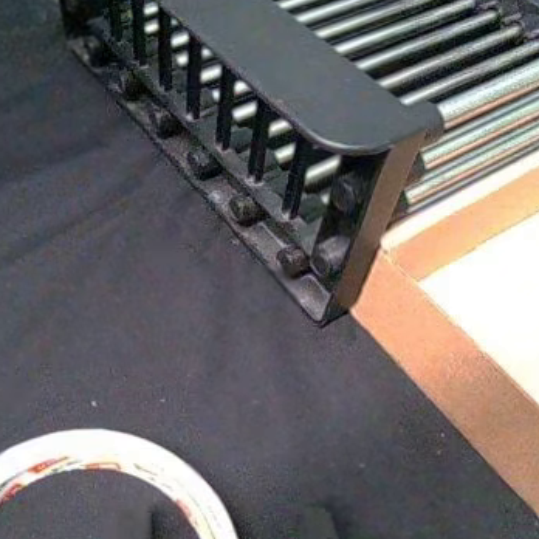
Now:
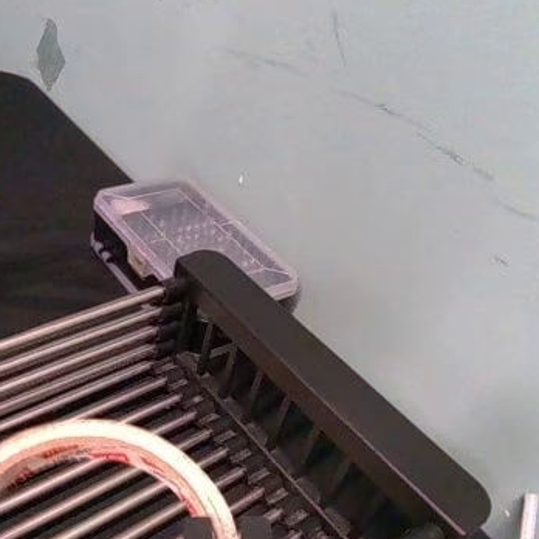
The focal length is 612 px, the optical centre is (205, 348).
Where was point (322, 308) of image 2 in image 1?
out of view
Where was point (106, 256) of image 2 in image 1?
out of view
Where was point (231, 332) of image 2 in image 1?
out of view
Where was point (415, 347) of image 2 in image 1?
out of view
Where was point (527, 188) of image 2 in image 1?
out of view
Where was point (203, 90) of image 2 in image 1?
out of view
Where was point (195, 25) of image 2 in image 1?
out of view
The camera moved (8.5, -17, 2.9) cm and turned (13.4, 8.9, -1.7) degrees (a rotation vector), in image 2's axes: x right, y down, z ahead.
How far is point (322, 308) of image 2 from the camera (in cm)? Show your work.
Same point in image 1: out of view, so can't triangulate
Depth ≈ 42.8 cm
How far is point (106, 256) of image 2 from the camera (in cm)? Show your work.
Same point in image 1: out of view, so can't triangulate
Depth ≈ 47.0 cm
